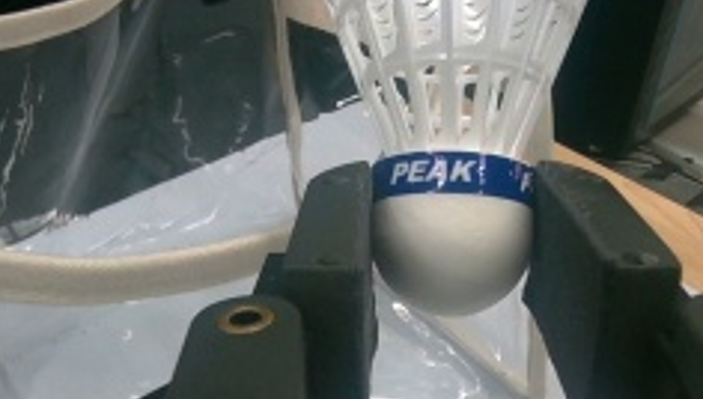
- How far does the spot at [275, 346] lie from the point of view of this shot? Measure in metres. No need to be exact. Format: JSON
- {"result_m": 0.07}
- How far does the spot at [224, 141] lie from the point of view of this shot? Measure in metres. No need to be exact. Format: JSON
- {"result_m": 0.37}
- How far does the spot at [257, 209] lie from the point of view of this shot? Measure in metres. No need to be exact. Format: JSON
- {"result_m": 0.46}
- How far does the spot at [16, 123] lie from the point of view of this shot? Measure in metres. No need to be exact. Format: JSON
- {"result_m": 0.26}
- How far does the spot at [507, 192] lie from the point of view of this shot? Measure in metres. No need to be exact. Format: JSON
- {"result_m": 0.10}
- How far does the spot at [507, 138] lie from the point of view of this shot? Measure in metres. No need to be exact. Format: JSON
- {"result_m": 0.11}
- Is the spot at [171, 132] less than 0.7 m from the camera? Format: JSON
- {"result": true}
